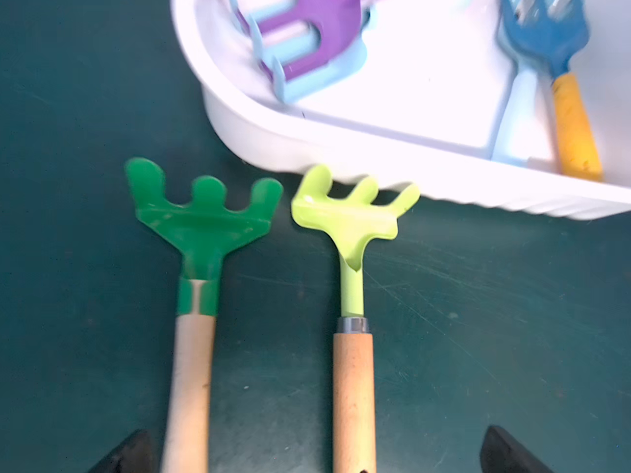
Which one's further back, the point at (251,393) or the point at (605,221)? Format: JSON
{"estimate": "point at (605,221)"}
i need the depth for the point at (89,125)
I need it in cm. Round it. Format: JSON
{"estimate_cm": 18}
What distance separates the point at (532,389) from the camera? I need it in cm. Round it. Format: JSON
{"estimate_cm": 23}
